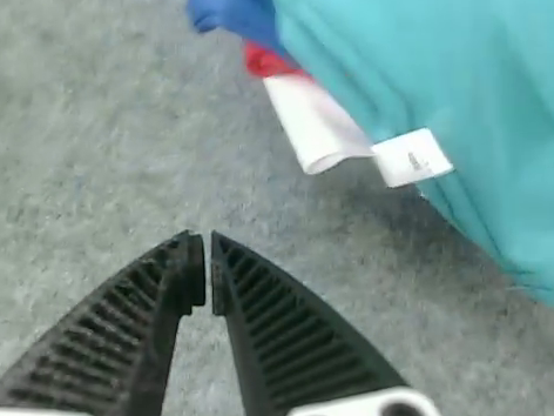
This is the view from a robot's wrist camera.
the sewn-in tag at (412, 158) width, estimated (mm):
18
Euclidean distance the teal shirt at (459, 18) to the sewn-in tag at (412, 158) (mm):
38
